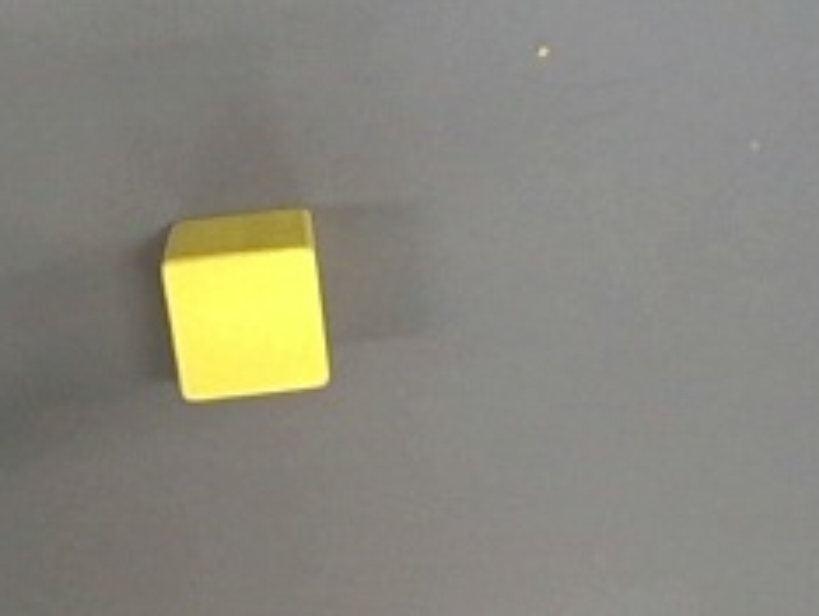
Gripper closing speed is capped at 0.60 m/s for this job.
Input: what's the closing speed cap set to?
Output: The gripper closing speed is capped at 0.60 m/s.
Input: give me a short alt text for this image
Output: Yellow block on a grey surface, seen from above.
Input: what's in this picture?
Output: A yellow block with slightly rounded edges sits on a plain grey surface.
Input: Would a 10cm slot accommodate the block at (243, 306) widthwise? (yes/no)
Output: Yes
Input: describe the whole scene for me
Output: A single yellow block rests on a plain grey surface, left of centre, with soft shadows around it. Two tiny light specks show toward the upper right, and the rest of the surface is empty.
